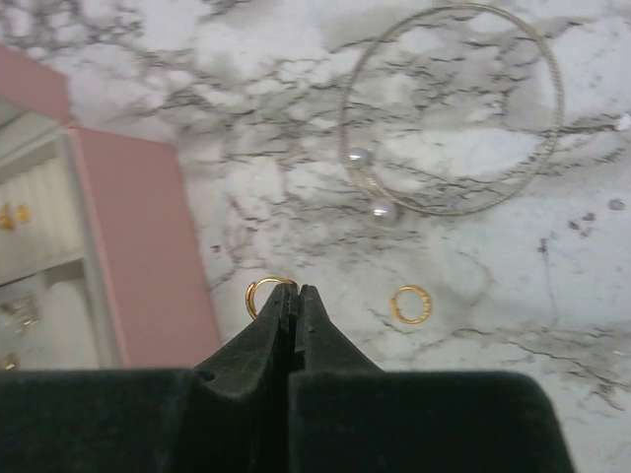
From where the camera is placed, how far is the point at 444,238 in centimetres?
22.6

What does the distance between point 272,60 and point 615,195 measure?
0.649 ft

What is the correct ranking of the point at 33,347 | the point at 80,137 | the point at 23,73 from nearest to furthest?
the point at 23,73
the point at 80,137
the point at 33,347

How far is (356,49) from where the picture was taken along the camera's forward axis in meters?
0.240

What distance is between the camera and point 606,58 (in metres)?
0.193

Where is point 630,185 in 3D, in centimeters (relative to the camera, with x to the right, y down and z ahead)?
(14.3, -2.3, 19.2)

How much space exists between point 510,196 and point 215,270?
18.5 cm

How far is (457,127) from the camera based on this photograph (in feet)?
0.724

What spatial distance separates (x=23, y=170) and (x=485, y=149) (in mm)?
264

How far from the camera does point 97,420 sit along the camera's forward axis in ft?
0.101

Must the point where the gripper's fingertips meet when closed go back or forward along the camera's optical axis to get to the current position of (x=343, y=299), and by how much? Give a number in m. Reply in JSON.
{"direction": "forward", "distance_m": 0.103}

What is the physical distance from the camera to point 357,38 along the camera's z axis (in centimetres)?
23.9

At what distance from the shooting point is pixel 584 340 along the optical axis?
0.666 ft

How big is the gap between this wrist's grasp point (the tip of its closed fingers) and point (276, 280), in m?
0.121

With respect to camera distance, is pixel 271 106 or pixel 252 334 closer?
pixel 252 334

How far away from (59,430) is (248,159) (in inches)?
9.87

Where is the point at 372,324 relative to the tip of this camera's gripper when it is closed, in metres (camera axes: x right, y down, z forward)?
(0.038, 0.031, 0.096)

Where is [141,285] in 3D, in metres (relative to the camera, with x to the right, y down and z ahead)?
(-0.097, 0.027, 0.238)

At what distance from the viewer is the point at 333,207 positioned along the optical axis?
251 millimetres

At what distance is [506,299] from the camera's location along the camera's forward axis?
0.216 metres

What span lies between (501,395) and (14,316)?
0.301 m

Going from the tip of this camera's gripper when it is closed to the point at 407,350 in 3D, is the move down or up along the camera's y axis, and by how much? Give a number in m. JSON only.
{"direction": "down", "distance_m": 0.044}

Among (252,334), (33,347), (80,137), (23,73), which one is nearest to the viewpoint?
(252,334)

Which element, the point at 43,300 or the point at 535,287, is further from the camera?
the point at 43,300

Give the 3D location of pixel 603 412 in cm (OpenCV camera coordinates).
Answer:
(13.8, 8.4, 20.1)

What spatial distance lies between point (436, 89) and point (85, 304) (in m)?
0.214

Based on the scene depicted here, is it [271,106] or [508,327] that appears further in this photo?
[271,106]
